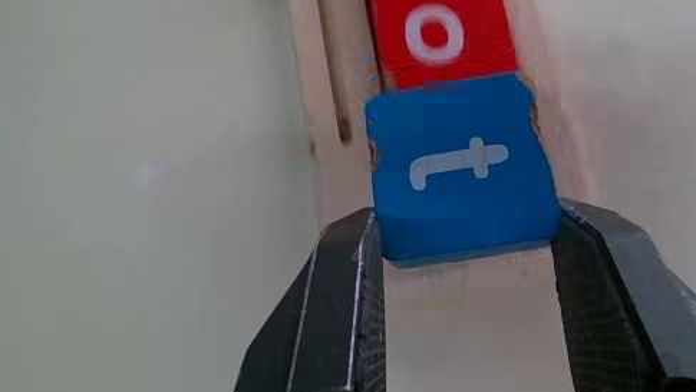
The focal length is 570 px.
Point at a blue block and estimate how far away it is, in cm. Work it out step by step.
Pixel: (462, 181)
Opposite edges: (374, 185), (545, 155)
Size in the image = sqrt((545 - 374)**2 + (185 - 155)**2) = 174 px
Actual size ~ 3.1 cm
Depth = focal length * actual size / size in the image = 570 * 3.1 / 174 = 10.2 cm
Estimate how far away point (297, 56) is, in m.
0.138
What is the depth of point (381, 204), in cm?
10.0
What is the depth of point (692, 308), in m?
0.064
